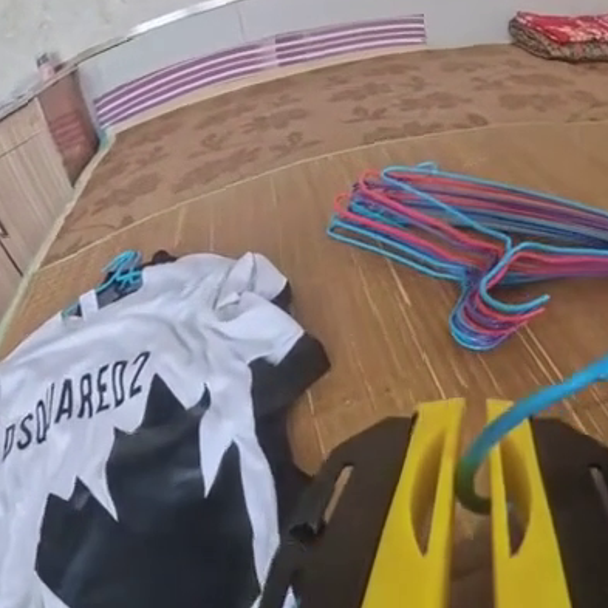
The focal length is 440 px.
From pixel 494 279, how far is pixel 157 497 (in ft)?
1.457

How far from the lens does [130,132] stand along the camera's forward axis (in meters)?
1.849

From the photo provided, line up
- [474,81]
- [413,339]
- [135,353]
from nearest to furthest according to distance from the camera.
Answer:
1. [413,339]
2. [135,353]
3. [474,81]

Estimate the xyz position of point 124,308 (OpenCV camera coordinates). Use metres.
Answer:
(-0.292, -0.003, 0.712)

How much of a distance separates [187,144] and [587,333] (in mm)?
1351

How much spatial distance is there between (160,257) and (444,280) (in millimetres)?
519

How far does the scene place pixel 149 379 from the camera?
56.1cm

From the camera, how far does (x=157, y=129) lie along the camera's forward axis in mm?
1739

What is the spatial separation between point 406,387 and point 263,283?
0.792 feet

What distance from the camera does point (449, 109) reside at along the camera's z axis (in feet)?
3.826

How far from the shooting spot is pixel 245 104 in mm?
1646

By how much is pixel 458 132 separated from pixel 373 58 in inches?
41.91

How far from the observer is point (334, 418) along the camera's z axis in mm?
475

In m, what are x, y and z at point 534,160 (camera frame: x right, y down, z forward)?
(0.466, -0.334, 0.841)

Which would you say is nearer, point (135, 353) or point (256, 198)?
point (135, 353)

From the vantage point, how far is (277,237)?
806 millimetres

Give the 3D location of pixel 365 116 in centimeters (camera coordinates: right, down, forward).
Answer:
(14.3, -53.8, 122.6)

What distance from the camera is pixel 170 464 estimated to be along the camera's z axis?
0.468 metres

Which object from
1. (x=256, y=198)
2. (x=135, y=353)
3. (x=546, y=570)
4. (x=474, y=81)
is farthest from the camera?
(x=474, y=81)

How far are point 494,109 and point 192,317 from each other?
1012 millimetres

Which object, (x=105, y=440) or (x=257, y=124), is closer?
(x=105, y=440)

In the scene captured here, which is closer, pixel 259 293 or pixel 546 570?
pixel 546 570

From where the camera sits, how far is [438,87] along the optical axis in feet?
4.437
